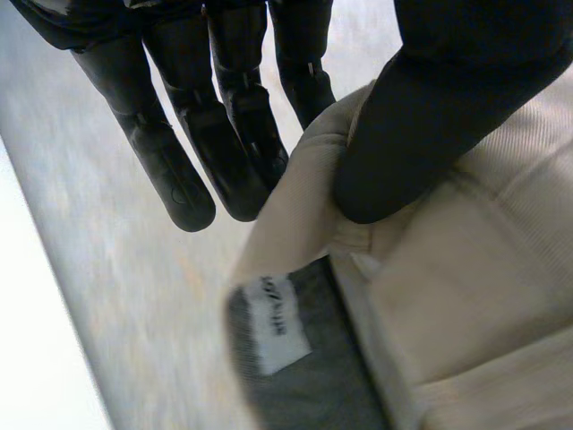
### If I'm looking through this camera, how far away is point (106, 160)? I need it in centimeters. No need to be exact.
73 centimeters

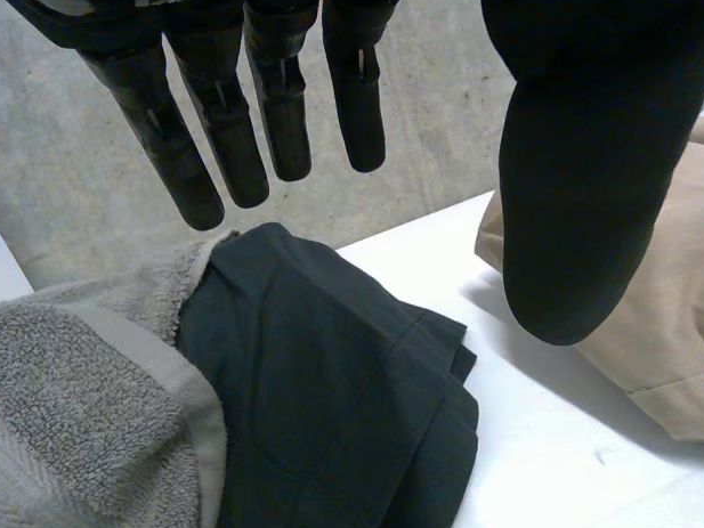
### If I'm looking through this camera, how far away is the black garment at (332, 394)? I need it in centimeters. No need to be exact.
20 centimeters

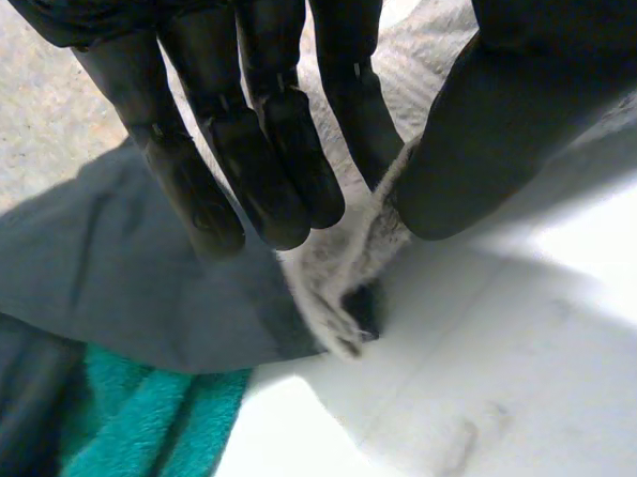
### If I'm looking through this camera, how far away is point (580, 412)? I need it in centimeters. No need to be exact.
9 centimeters

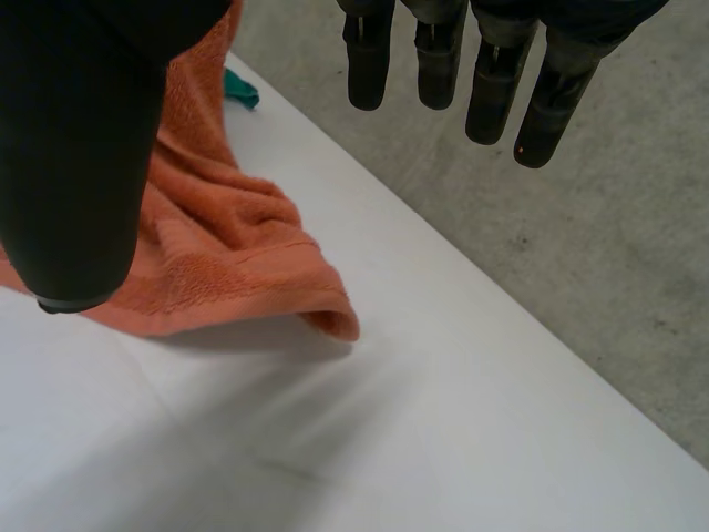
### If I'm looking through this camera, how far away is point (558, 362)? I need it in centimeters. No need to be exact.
57 centimeters

